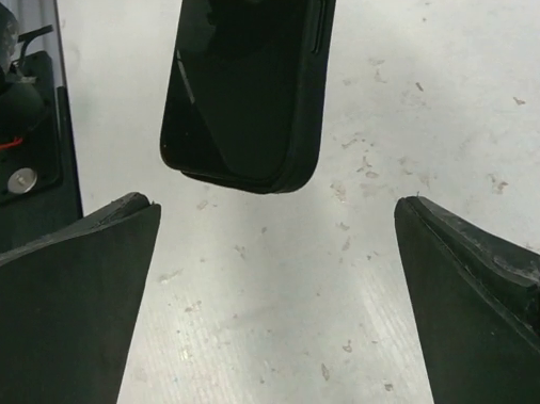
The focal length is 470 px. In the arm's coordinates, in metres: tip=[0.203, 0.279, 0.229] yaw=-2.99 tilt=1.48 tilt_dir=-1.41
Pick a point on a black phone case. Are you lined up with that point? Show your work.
Black phone case: pixel (295, 174)
Spot straight below the gripper: (274, 204)
Gap right in the picture ≈ 0.009 m
Gap up in the picture ≈ 0.003 m
Picture right, in the arm's axes = (cos(yaw), sin(yaw)) = (cos(-2.99), sin(-2.99)) = (-0.989, -0.151)
Picture up, in the arm's axes = (-sin(yaw), cos(yaw)) = (0.151, -0.989)
Move = gap right · picture right + gap up · picture up = 0.009 · (-0.989, -0.151) + 0.003 · (0.151, -0.989) = (-0.008, -0.004) m
Goal = tip + move = (0.203, 0.279) + (-0.008, -0.004) = (0.195, 0.275) m
Length of the move = √((-0.008)² + (-0.004)²) = 0.009 m
Lined up (within 0.02 m)? 0.009 < 0.02, so yes
